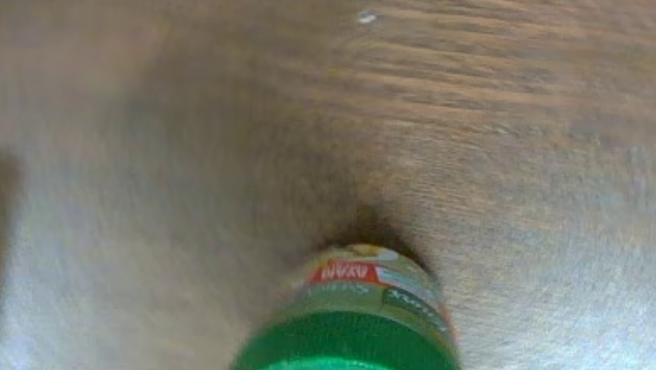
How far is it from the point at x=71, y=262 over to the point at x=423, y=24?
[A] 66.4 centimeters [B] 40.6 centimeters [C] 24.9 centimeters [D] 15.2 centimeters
D
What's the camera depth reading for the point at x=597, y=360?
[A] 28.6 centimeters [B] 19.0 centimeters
B
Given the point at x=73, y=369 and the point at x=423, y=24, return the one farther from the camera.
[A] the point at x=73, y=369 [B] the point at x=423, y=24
A
